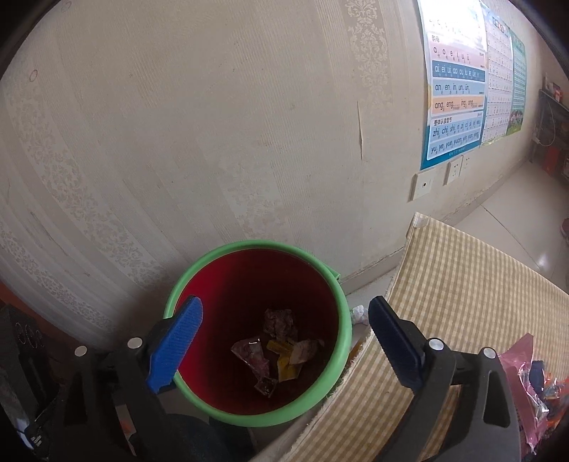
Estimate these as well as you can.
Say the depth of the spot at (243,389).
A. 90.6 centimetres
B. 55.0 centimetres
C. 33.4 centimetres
C. 33.4 centimetres

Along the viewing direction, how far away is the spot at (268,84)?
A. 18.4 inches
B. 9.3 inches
B. 9.3 inches

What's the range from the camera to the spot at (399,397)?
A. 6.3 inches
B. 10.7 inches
A. 6.3 inches

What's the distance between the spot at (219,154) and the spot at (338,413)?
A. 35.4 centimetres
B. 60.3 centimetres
A. 35.4 centimetres

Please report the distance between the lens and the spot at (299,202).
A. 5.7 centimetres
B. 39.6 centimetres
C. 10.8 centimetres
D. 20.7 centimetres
B. 39.6 centimetres

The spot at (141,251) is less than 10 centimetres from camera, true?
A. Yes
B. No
B. No

